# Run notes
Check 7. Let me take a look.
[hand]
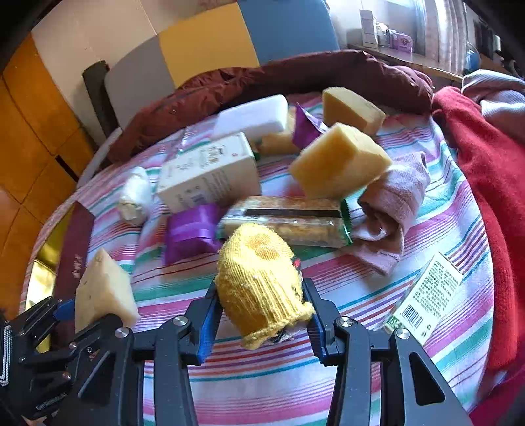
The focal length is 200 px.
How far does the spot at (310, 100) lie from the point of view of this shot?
about 0.311 metres
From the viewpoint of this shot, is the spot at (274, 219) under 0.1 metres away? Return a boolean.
false
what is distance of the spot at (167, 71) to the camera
about 0.611 metres
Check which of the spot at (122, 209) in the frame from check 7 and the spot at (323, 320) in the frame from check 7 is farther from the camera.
the spot at (122, 209) in the frame from check 7
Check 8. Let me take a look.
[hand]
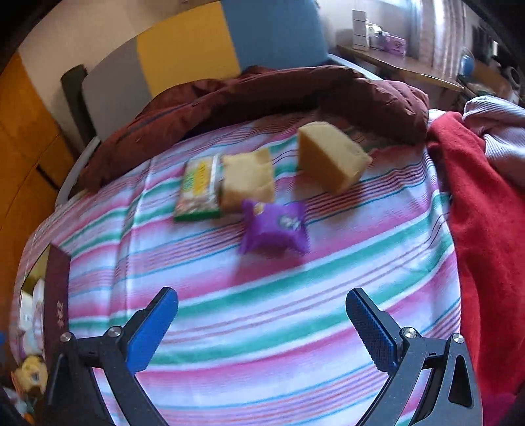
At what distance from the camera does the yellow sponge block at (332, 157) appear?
about 0.187 metres
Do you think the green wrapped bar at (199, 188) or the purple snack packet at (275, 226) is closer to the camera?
the purple snack packet
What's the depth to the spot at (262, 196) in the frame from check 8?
about 0.206 metres
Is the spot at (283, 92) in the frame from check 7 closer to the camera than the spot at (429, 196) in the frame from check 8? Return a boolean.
false
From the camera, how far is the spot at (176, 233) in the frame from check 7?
about 0.166 metres
